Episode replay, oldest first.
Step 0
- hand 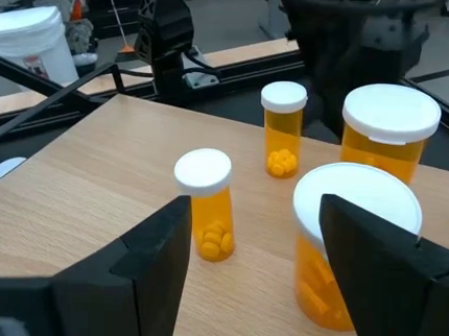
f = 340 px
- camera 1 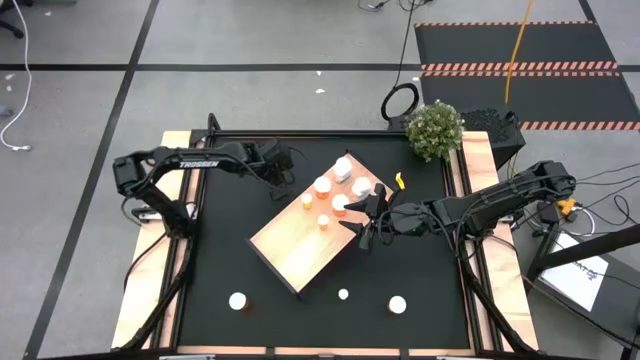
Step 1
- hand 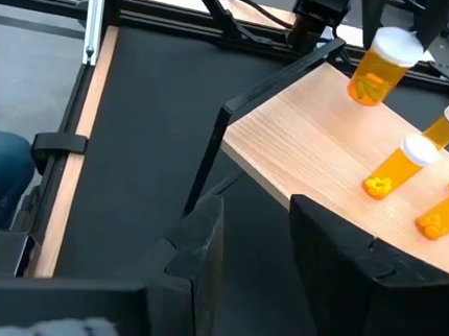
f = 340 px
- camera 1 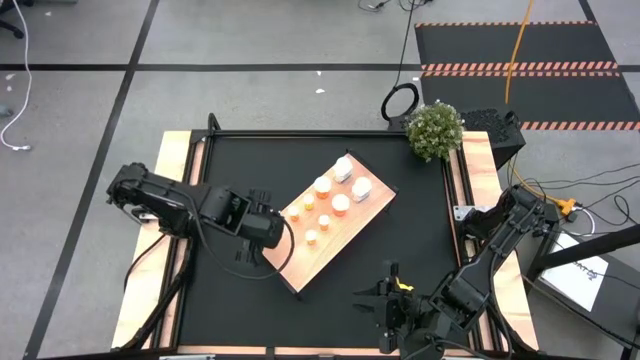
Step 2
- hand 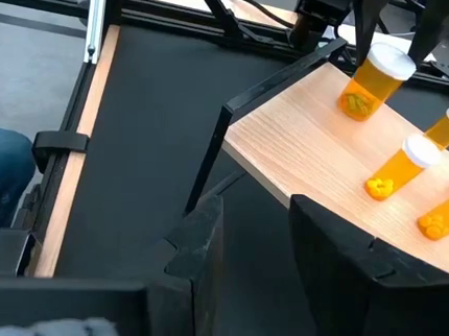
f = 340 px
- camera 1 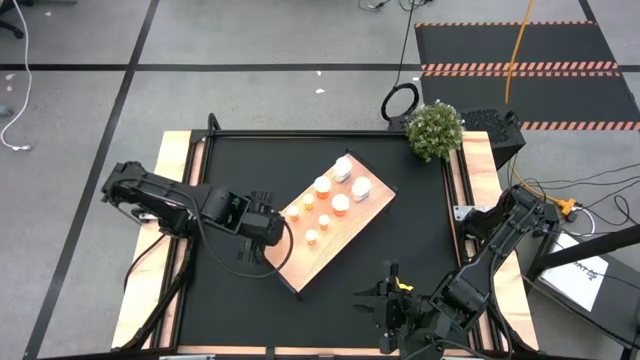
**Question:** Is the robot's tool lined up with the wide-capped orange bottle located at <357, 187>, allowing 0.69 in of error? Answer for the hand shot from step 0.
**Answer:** No

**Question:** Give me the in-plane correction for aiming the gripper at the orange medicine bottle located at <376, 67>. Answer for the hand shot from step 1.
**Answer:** About 5.0 in to the right and 0.7 in up.

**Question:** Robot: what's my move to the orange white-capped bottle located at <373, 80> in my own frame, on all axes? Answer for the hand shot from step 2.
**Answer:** Roughly 5.0 in to the right, 0.3 in up and 8.5 in forward.

